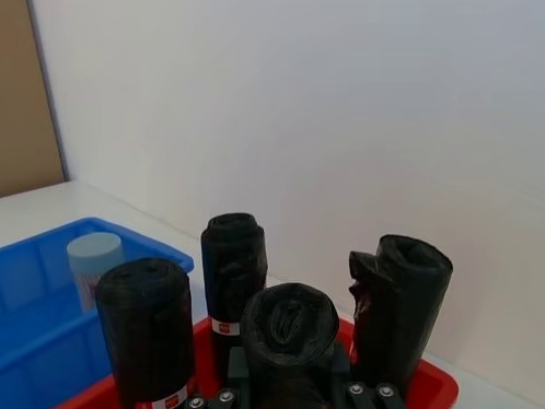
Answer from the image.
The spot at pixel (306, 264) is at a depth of 47.3 cm.
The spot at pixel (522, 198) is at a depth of 30.6 cm.
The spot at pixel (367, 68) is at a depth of 36.2 cm.
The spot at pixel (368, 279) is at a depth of 24.2 cm.
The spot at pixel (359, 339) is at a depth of 25.3 cm.
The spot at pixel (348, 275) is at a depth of 43.6 cm.
